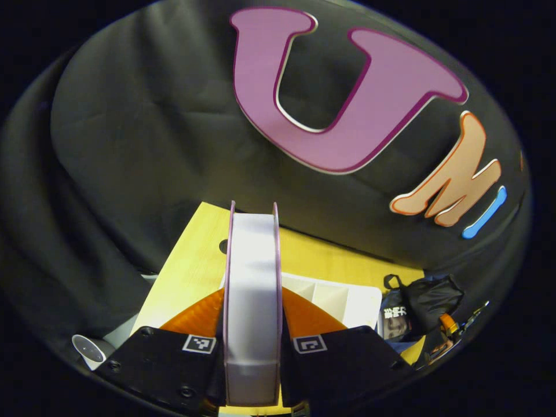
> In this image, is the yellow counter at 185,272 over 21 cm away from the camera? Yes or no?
Yes.
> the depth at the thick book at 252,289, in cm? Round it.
11
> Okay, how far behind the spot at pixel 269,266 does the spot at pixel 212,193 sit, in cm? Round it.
34
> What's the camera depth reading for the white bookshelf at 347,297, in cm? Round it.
31
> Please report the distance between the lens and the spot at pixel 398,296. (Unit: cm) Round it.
51
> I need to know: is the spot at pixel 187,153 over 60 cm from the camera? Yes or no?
No.
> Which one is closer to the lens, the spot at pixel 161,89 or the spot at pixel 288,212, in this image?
spot at pixel 161,89
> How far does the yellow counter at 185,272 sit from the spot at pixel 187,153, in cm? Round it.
31
